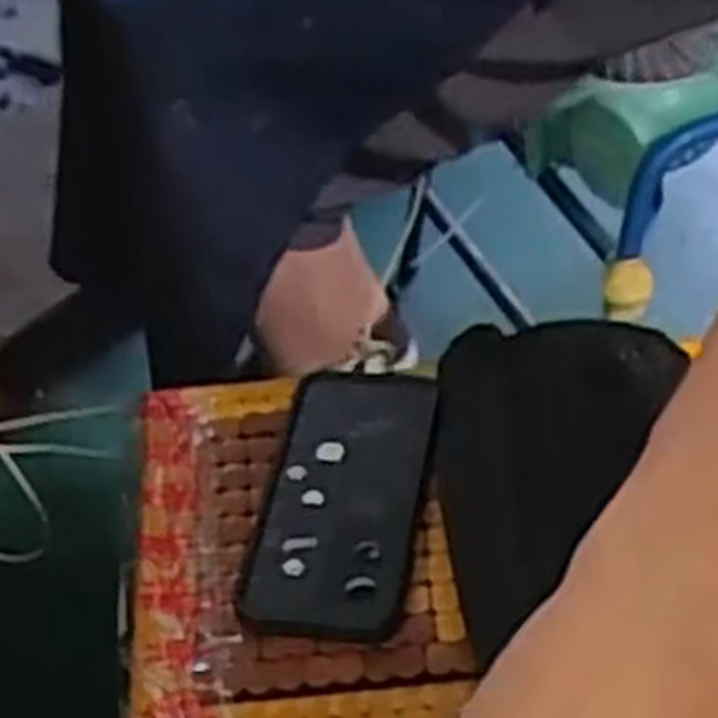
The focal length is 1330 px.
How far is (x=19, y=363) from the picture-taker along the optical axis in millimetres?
1372

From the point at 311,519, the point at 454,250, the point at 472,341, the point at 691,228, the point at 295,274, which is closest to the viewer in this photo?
the point at 311,519

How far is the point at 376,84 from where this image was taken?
0.937 m

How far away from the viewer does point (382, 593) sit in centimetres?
62.8

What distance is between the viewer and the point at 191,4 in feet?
3.044

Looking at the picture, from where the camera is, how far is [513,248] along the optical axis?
1.456 metres

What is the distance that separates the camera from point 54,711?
1214mm

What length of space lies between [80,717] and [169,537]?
61.4cm

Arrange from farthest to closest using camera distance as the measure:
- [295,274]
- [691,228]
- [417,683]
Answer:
1. [691,228]
2. [295,274]
3. [417,683]

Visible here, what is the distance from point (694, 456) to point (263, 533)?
35.5 cm

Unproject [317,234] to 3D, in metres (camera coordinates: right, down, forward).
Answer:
(-0.032, -0.095, 1.042)

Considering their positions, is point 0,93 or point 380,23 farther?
point 0,93

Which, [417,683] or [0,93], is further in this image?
[0,93]

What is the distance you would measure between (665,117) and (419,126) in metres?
0.345

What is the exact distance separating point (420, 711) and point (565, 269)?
37.27 inches

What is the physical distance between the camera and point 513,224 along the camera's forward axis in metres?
1.436

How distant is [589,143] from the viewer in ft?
4.034

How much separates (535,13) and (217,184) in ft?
0.816

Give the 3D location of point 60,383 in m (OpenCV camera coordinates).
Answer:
(-0.313, 0.027, 1.396)

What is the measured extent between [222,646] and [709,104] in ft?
2.669

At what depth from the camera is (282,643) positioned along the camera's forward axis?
0.615 m

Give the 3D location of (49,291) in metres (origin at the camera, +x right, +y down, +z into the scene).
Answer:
(-0.325, -0.070, 1.407)

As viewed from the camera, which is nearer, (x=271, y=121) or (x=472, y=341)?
(x=472, y=341)
